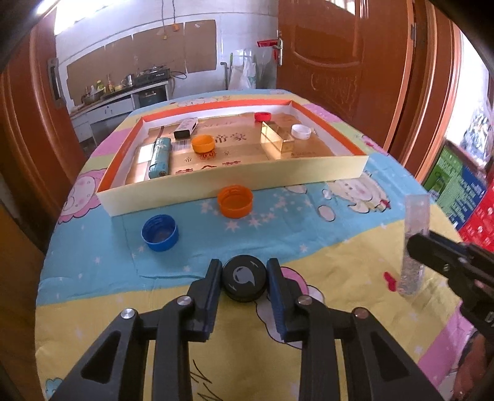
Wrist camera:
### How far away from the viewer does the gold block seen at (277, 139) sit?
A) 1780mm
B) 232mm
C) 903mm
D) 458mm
B) 232mm

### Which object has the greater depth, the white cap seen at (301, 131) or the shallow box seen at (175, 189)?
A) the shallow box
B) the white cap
B) the white cap

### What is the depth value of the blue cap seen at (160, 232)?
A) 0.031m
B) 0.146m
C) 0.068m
B) 0.146m

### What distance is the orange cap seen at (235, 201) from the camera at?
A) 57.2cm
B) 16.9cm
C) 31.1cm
B) 16.9cm

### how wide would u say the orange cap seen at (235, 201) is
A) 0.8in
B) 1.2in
B) 1.2in

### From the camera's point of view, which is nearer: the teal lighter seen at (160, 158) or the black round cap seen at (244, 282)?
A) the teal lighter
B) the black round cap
B) the black round cap

